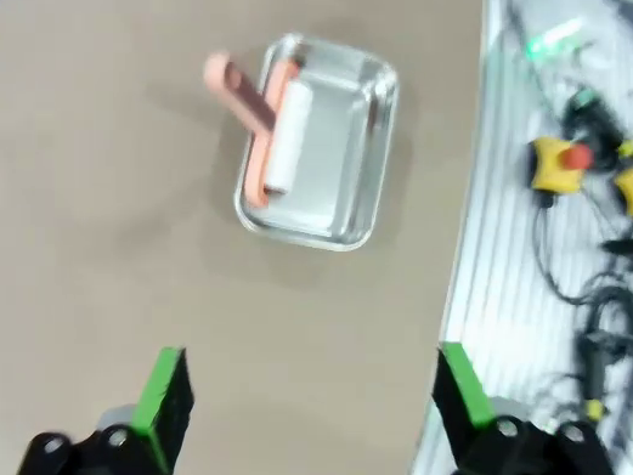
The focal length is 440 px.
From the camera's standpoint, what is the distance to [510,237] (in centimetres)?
64.8

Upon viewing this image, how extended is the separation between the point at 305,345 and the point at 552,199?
461 millimetres

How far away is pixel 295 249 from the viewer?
43.7 centimetres

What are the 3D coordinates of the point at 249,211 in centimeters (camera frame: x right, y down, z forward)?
(-6.5, -2.5, 42.7)

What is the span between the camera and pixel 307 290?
44.0 cm

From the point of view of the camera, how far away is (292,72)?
0.39 m

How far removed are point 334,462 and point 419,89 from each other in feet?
1.39

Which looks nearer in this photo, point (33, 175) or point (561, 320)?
point (33, 175)

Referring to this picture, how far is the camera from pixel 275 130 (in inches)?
14.96

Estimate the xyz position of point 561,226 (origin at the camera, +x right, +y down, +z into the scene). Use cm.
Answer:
(41.4, -1.8, 66.8)

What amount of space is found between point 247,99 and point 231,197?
137 millimetres

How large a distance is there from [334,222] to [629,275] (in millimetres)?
636

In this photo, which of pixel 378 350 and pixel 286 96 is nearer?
pixel 286 96

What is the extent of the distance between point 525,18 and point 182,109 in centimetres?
60.7

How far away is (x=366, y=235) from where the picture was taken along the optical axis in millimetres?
393

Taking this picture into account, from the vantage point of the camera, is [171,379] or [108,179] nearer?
[171,379]

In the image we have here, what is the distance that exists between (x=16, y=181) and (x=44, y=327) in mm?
153

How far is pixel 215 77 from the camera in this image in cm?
26.9

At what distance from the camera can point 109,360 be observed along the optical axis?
401mm

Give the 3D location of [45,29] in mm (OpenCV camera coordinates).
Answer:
(-297, -229, 384)

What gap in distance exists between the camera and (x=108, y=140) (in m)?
0.40

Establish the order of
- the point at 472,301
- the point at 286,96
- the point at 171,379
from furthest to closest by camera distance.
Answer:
the point at 472,301 > the point at 286,96 > the point at 171,379

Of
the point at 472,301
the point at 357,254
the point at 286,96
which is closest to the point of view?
the point at 286,96
